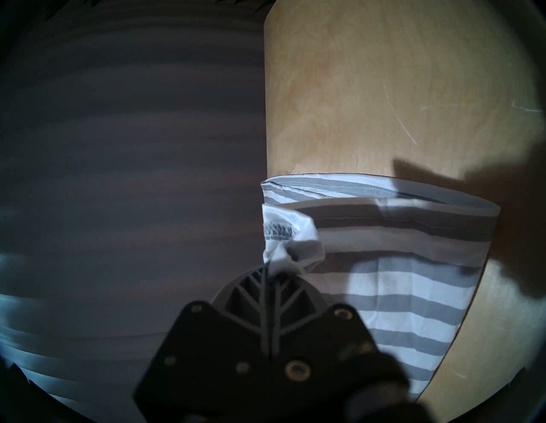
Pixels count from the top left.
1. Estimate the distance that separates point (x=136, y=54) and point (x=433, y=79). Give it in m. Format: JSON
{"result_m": 1.003}
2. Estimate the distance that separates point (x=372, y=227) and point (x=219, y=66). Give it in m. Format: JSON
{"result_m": 0.942}
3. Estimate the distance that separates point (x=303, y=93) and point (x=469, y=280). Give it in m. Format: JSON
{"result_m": 0.283}
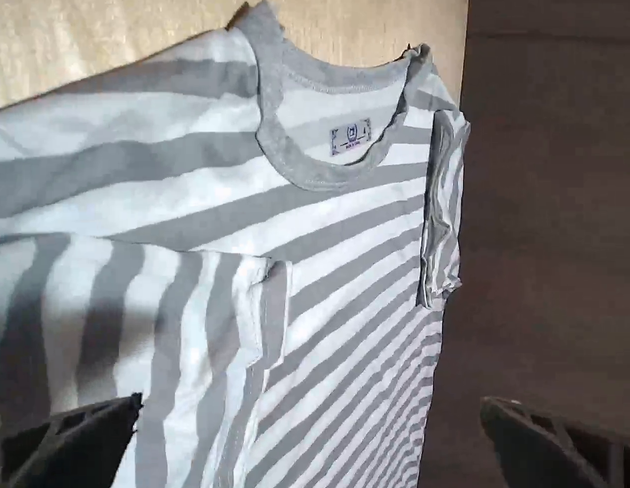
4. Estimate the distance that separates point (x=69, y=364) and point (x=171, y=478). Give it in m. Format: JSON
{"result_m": 0.073}
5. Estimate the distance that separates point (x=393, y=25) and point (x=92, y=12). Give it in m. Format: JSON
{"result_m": 0.239}
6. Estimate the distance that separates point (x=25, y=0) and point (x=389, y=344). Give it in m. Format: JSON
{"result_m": 0.382}
